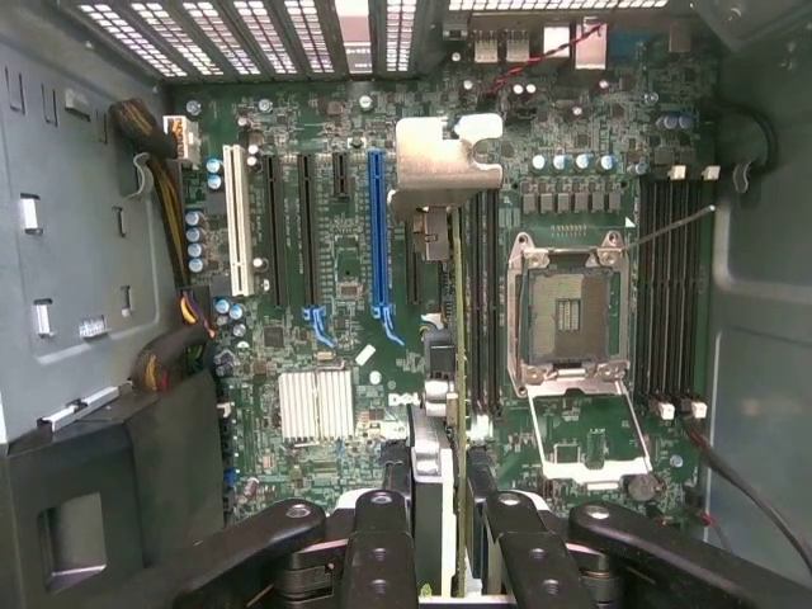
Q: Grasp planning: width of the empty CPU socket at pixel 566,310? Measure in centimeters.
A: 7.7 cm
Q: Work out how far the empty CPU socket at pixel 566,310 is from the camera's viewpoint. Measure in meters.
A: 0.309 m
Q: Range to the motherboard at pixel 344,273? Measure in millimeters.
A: 304 mm
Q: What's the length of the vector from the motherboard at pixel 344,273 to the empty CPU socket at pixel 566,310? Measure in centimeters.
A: 13.9 cm
